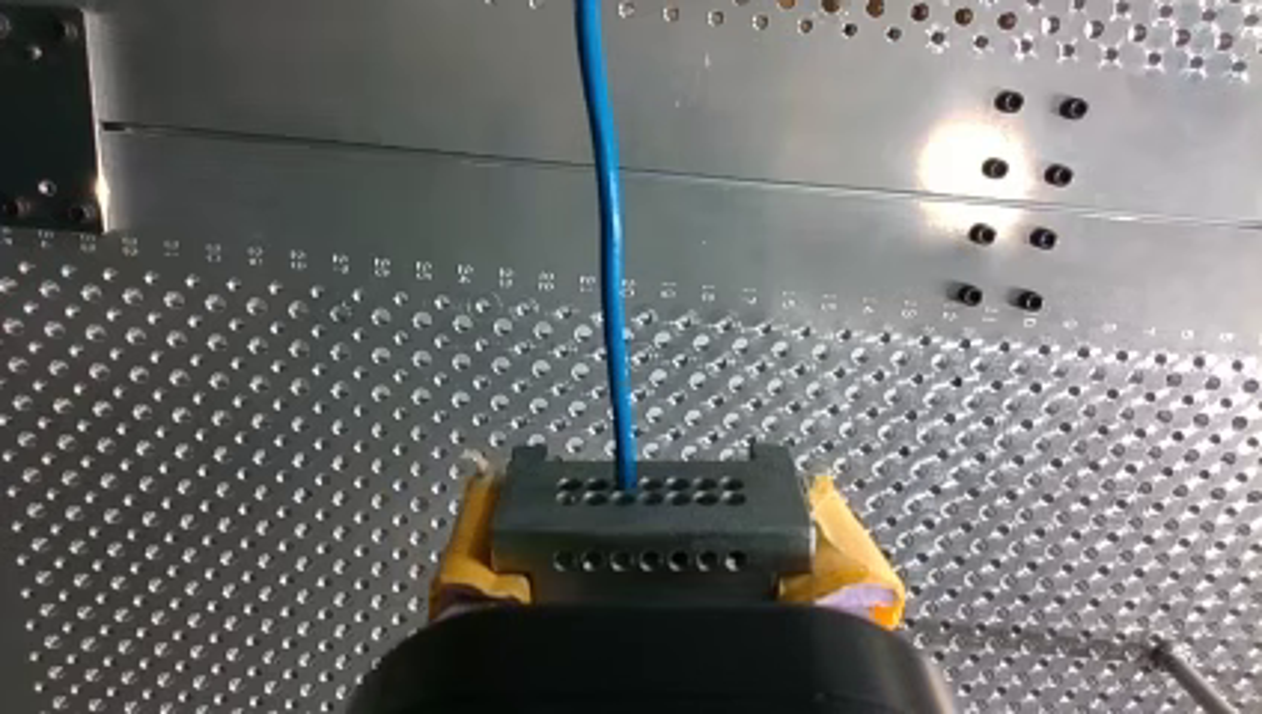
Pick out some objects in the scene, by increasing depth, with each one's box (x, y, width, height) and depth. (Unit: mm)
1. black metal bracket: [0, 3, 104, 229]; 416 mm
2. black screw: [0, 196, 33, 24]; 419 mm

